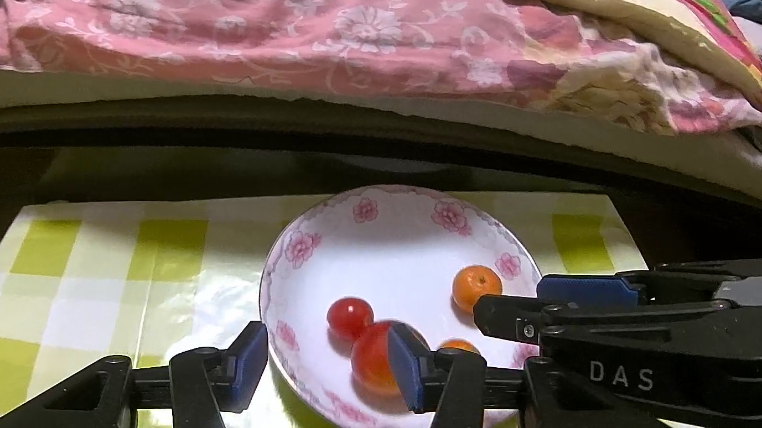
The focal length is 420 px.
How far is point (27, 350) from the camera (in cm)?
21.8
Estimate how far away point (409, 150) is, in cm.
30.2
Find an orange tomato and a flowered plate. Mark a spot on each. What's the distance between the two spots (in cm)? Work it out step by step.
Orange tomato: pixel (477, 281), depth ≈ 24.8 cm
Flowered plate: pixel (391, 246), depth ≈ 29.3 cm
Difference across the image ≈ 5.3 cm
Depth difference = 29.3 - 24.8 = 4.5 cm
Distance = √(difference across the image² + depth difference²) = √(5.3² + 4.5²) = 7.0 cm
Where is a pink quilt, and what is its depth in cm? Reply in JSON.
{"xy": [188, 14], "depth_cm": 22.6}
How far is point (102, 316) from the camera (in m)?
0.246
